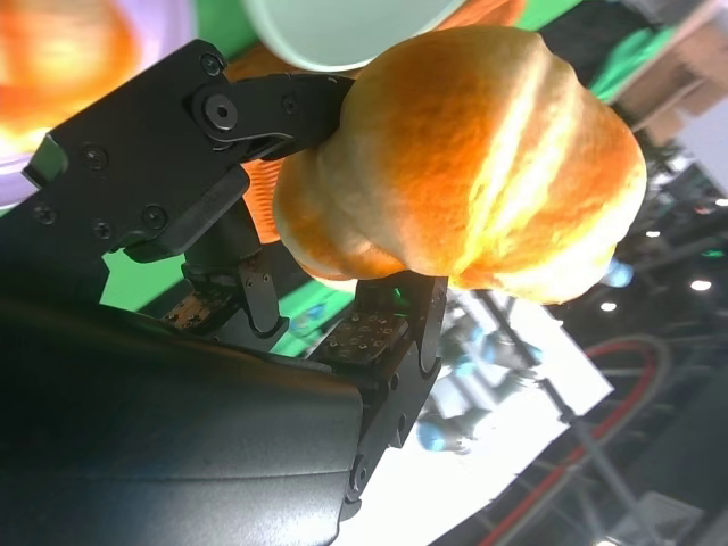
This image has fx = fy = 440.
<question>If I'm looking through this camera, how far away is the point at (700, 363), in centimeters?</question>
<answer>393.8 cm from the camera.</answer>
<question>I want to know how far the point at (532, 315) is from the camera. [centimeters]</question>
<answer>I'd say 202.6 cm.</answer>
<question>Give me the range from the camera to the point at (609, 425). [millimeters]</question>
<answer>It's 4126 mm away.</answer>
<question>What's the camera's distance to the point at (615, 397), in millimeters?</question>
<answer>About 4350 mm from the camera.</answer>
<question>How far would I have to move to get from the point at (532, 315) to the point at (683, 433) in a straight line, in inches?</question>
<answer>96.9 in</answer>
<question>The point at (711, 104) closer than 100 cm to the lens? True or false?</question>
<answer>false</answer>
